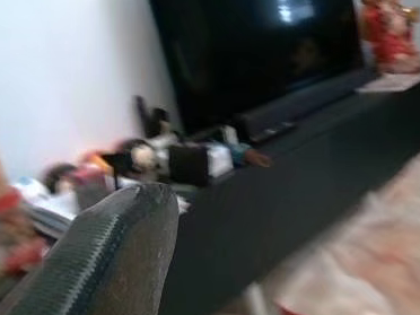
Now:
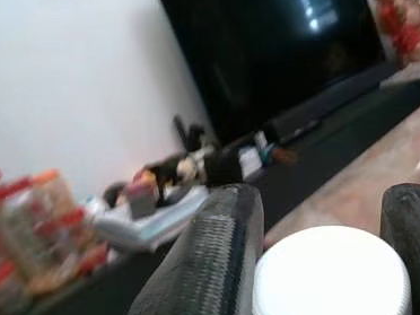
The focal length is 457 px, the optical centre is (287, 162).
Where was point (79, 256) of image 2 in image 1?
[8, 251]
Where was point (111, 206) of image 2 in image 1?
[52, 193]
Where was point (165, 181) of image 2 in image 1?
[121, 170]
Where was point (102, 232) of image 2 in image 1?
[37, 223]
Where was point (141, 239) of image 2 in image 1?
hidden
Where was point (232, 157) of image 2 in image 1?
[199, 152]
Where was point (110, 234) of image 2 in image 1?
[47, 227]
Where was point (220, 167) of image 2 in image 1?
[185, 163]
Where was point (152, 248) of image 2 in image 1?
hidden
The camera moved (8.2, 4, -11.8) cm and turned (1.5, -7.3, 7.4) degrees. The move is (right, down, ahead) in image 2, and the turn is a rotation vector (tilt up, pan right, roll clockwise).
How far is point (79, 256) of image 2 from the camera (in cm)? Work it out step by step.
Same point in image 1: (8, 251)
Lens distortion: small
Without the rotation = (8, 251) rotated by (-1.5, 7.3, -7.4) degrees = (94, 287)
Parallax in y = 287 - 256 = 31 px
Pixels from centre = 287 - 162 = 125 px
Depth = (focal length * move down - pixels from centre * move ahead) / parallax = (457 * 4 - 125 * (-11.8)) / 31 = (1828 - (-1475)) / 31 = 3303 / 31 = 106.5 cm
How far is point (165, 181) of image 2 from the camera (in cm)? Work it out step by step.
Same point in image 1: (121, 170)
Lens distortion: small
Without the rotation = (121, 170) rotated by (-1.5, 7.3, -7.4) degrees = (187, 198)
Parallax in x = 187 - 165 = 22 px
Pixels from centre = 187 - 287 = -100 px
Depth = (focal length * move right - pixels from centre * move ahead) / parallax = (457 * 8.2 - (-100) * (-11.8)) / 22 = (3747.4 - 1180) / 22 = 2567.4 / 22 = 116.7 cm
